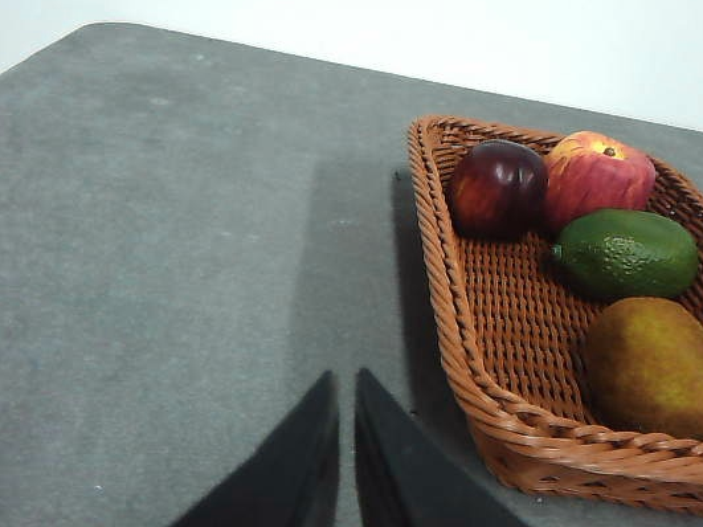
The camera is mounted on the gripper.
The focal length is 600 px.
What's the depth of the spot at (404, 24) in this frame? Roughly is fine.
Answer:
Roughly 67 cm.
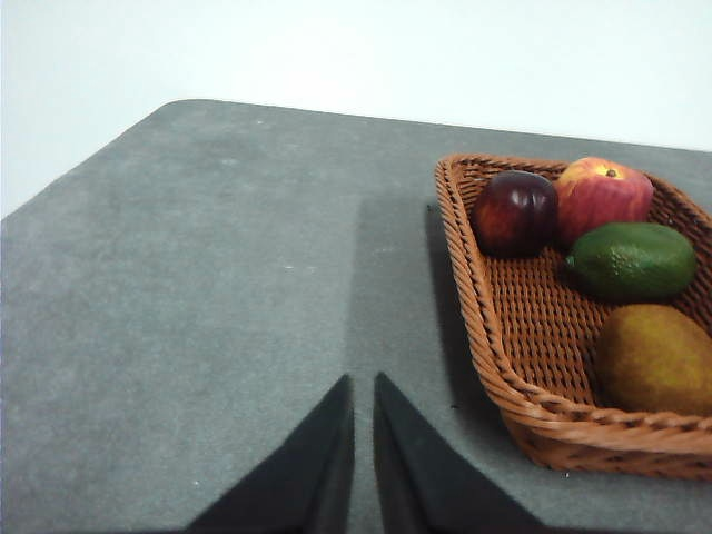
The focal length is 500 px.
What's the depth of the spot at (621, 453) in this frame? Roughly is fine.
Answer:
Roughly 22 cm.
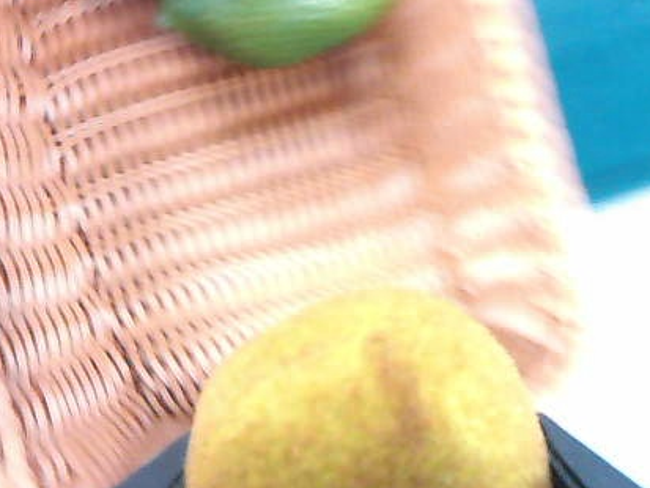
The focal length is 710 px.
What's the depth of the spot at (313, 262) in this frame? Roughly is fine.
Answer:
Roughly 29 cm.
